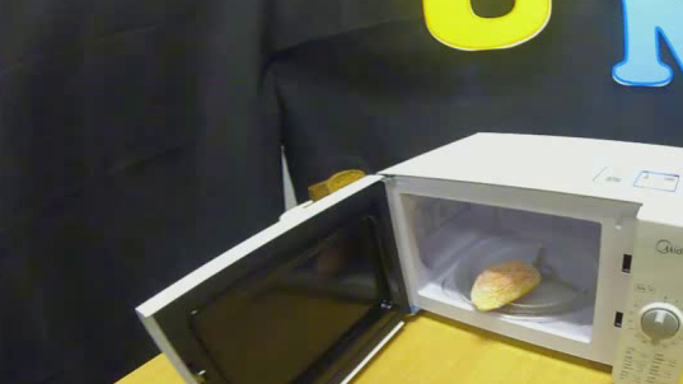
Q1. Distance of the surface at (599,145) from the lens?
A1. 19.0 in

Q2. In three-dimensional space, how far apart are the food at (505,284) and the surface at (305,169)?
A2. 27.9 in

Q3. So how far away from us is the food at (505,284) in this picture?
A3. 18.5 in

